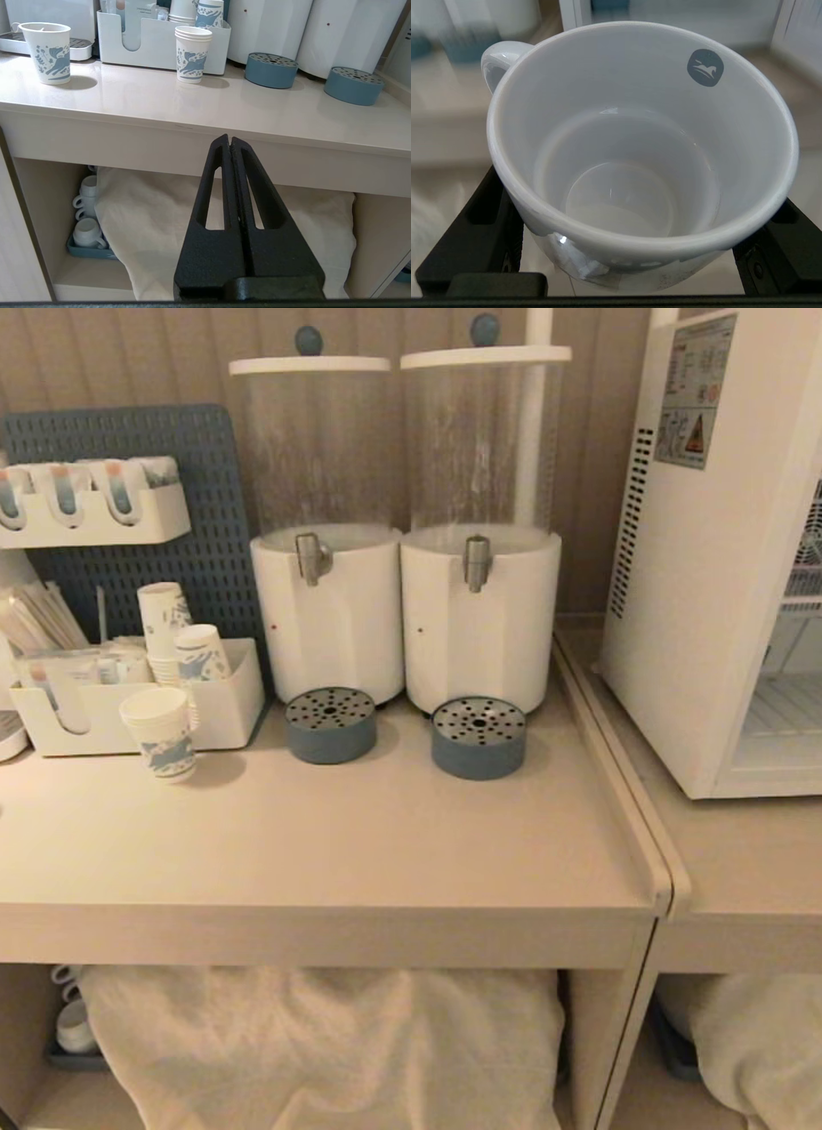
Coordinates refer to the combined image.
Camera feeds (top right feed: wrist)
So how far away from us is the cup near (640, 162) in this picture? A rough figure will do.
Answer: 154 mm
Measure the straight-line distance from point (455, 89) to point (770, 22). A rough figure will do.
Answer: 538 mm
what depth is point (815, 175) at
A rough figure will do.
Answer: 609 mm
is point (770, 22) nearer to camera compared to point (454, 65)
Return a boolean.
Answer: true
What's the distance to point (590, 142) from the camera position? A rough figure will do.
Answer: 150 mm
